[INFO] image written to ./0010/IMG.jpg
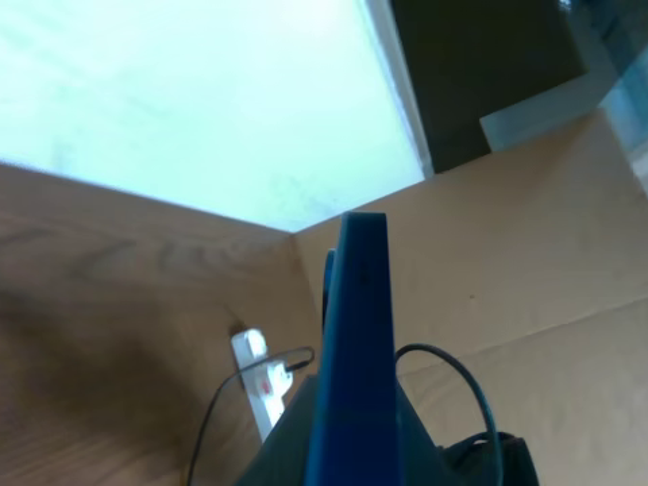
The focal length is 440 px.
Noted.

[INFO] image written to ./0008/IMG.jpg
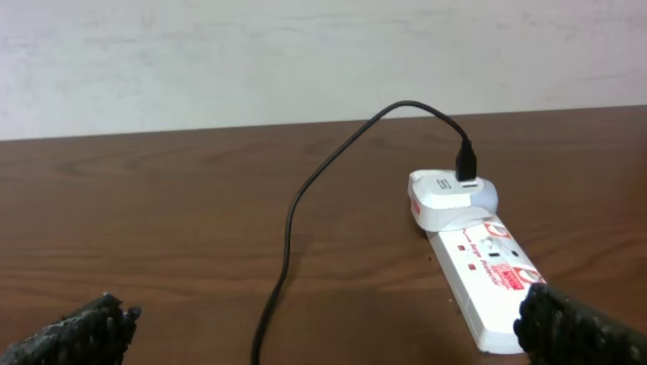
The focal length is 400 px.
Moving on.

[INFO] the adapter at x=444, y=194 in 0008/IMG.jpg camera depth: 33 cm
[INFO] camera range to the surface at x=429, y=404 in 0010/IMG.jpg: 98 cm
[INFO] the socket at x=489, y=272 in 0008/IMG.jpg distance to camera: 29 cm
